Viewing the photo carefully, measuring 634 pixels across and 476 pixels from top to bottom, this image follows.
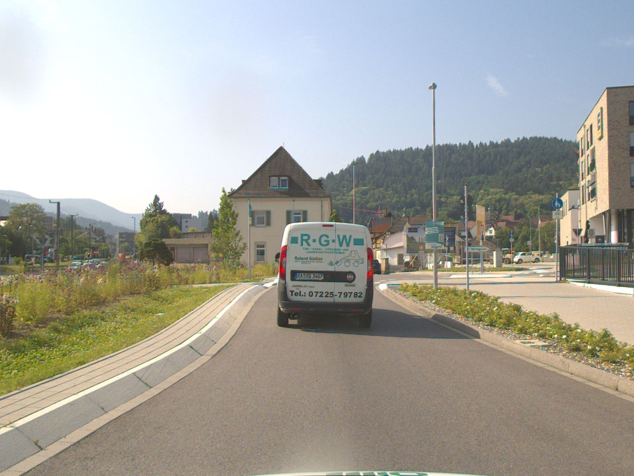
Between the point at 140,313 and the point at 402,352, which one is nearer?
the point at 402,352

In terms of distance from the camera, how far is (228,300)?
48.1 feet

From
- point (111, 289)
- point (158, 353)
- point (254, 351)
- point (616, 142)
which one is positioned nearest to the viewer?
point (158, 353)

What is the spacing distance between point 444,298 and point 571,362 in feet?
28.1

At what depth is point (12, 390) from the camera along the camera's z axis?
5873mm

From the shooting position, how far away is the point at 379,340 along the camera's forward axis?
9974mm

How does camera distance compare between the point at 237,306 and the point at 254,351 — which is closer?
the point at 254,351

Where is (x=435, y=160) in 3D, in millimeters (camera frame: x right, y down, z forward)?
(3761, -2336, 20231)

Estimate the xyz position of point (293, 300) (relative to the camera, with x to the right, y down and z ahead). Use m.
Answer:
(-0.39, 1.03, 11.02)

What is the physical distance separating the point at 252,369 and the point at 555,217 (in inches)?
783

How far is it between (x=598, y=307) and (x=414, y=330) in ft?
21.5

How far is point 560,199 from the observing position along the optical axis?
2452cm

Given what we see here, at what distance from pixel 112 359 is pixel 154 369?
0.61m

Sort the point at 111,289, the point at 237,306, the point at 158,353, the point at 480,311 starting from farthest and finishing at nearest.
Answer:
the point at 111,289, the point at 237,306, the point at 480,311, the point at 158,353

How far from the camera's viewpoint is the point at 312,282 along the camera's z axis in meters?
11.0

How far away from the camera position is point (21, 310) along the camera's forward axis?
10.8 meters

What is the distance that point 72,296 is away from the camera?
12.9 metres

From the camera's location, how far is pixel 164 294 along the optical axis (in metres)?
17.5

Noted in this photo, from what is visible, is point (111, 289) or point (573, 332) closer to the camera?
point (573, 332)

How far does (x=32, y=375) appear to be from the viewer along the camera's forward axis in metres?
6.57

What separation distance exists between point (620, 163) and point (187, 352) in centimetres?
6657

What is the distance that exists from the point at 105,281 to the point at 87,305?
242cm

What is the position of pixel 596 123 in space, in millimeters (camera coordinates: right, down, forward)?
(32382, -12607, 72859)
